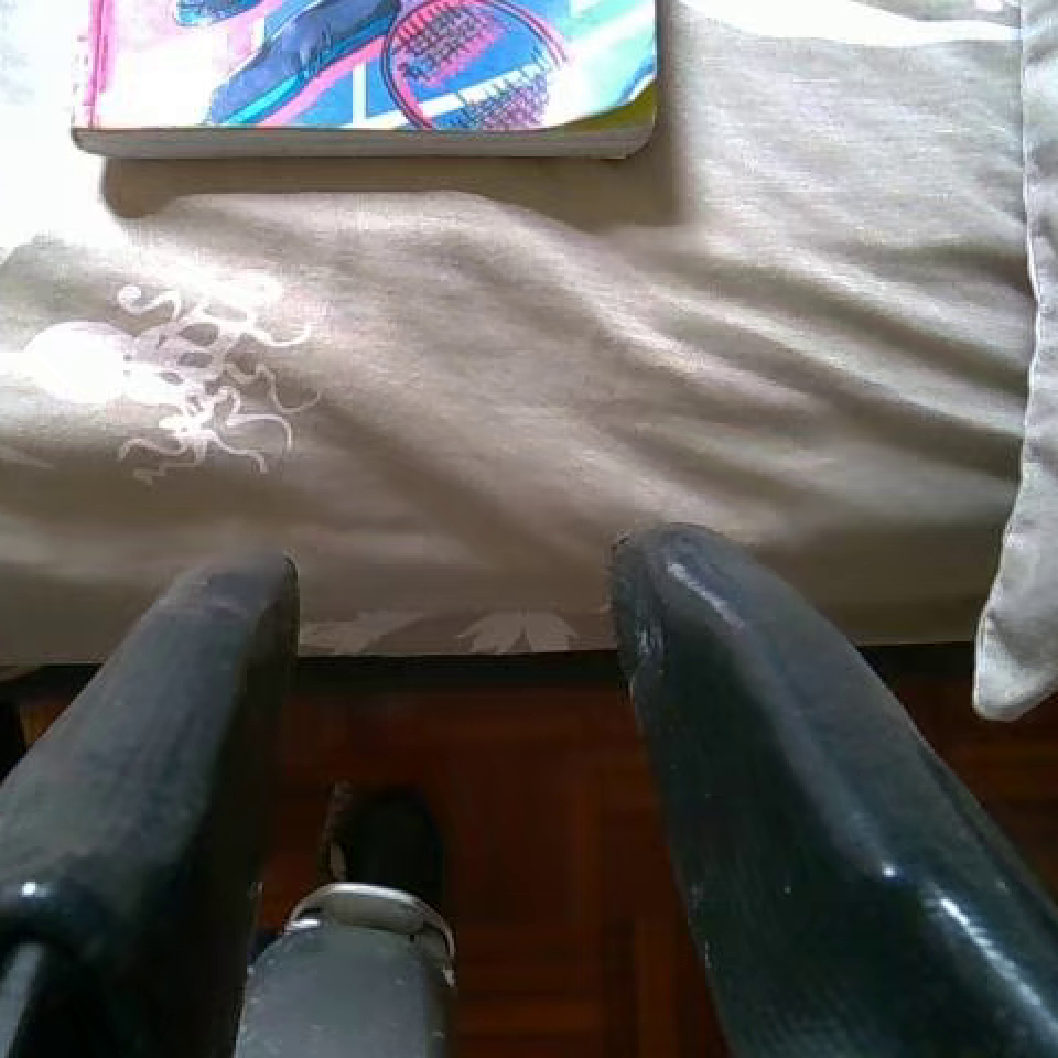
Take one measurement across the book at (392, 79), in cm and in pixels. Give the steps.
Real size ≈ 13.5 cm
Edge pixels: (80, 79), (655, 79)
Size in the image = 655 - 80 = 575 px
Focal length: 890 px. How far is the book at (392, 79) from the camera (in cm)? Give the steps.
Distance from the camera = focal length × real size / size in the image = 890 × 13.5 / 575 = 20.9 cm
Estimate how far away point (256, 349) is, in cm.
21.4
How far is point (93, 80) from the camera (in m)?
0.209
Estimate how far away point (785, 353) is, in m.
0.212
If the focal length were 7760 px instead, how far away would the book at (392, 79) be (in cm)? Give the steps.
Distance from the camera = focal length × real size / size in the image = 7760 × 13.5 / 575 = 182.2 cm
